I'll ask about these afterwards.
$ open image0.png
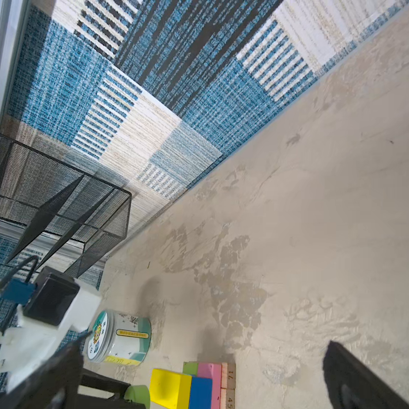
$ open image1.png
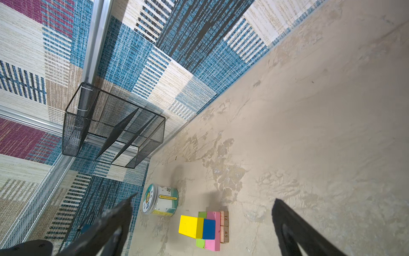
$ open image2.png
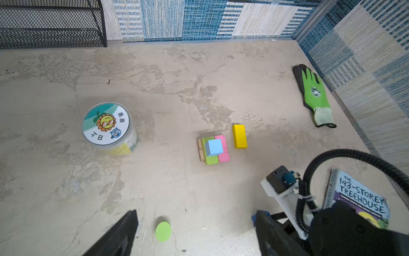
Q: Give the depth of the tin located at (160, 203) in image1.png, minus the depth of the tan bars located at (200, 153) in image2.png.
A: 8.3 centimetres
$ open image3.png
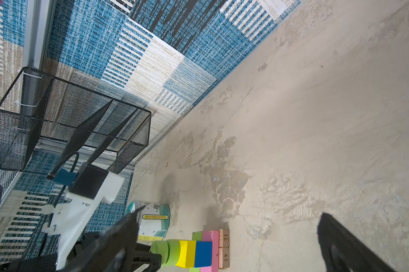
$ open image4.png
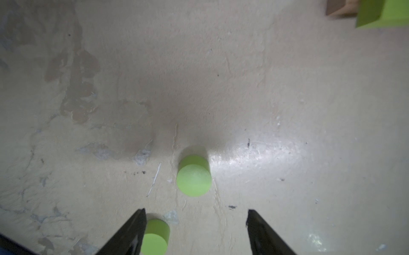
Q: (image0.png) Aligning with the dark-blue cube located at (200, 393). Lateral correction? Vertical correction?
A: left: 0.1 centimetres, down: 19.2 centimetres
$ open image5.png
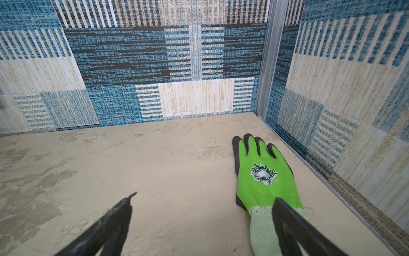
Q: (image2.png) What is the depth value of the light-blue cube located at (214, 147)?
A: about 31.3 centimetres
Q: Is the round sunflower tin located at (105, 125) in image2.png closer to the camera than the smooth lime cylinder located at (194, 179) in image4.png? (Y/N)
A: N
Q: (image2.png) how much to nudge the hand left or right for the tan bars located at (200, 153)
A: right: 1.3 centimetres
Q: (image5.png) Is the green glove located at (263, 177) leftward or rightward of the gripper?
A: right
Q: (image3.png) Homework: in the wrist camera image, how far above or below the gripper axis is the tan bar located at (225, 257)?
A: down: 21.9 centimetres
